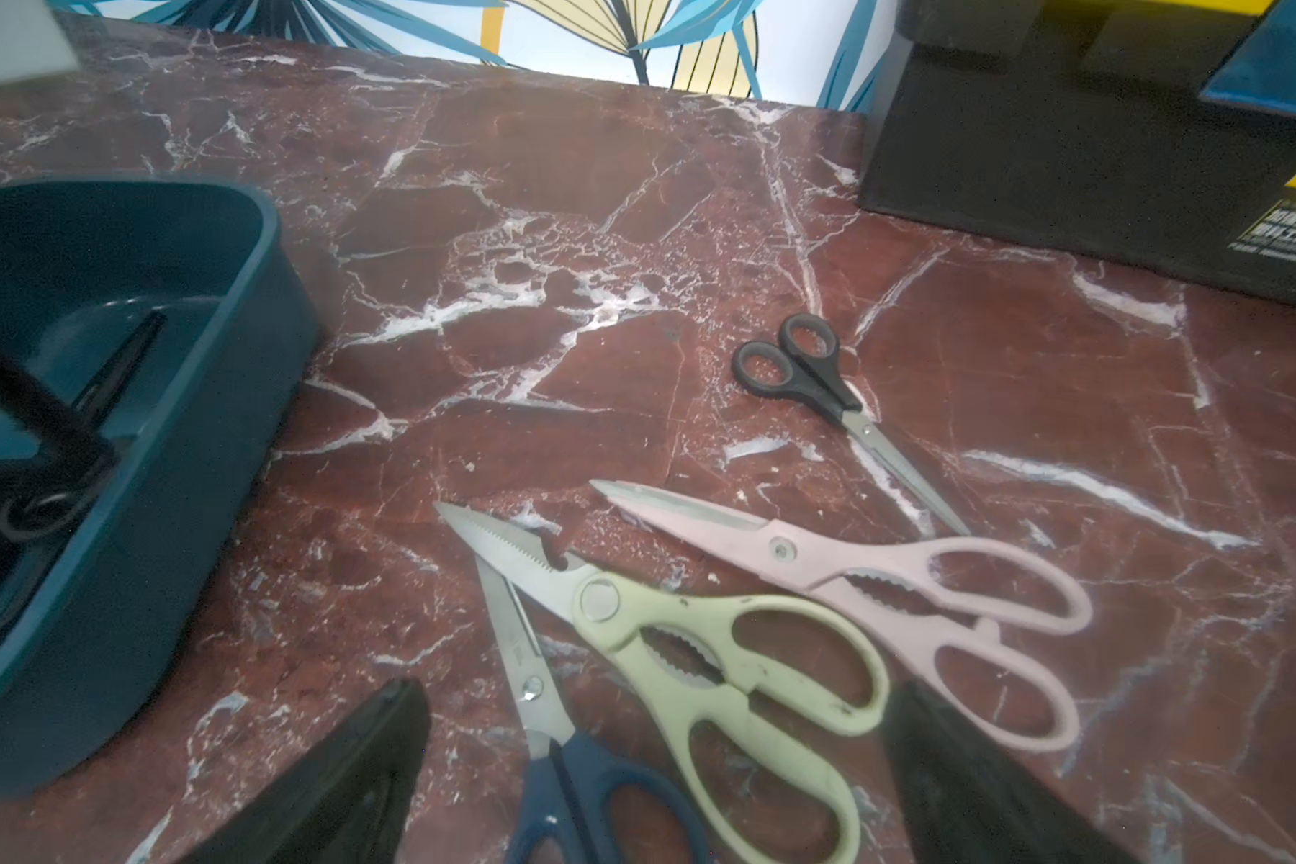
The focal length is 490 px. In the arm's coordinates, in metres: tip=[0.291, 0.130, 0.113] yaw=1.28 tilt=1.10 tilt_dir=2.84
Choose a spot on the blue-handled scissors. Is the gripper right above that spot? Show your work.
Blue-handled scissors: pixel (574, 772)
Spot straight below the gripper: (644, 753)
Error right in the image ≈ -0.023 m
Error up in the image ≈ -0.006 m
Image right, in the arm's axes = (cos(yaw), sin(yaw)) = (cos(1.28), sin(1.28)) = (0.287, 0.958)
Image up, in the arm's axes = (-sin(yaw), cos(yaw)) = (-0.958, 0.287)
Move = error right × image right + error up × image up = -0.023 × (0.287, 0.958) + (-0.006) × (-0.958, 0.287) = (-0.001, -0.024) m
Goal = tip + move = (0.291, 0.130) + (-0.001, -0.024) = (0.290, 0.106) m
Length of the move = √((-0.001)² + (-0.024)²) = 0.024 m
Lined up (within 0.02 m)? 0.024 ≥ 0.02, so no
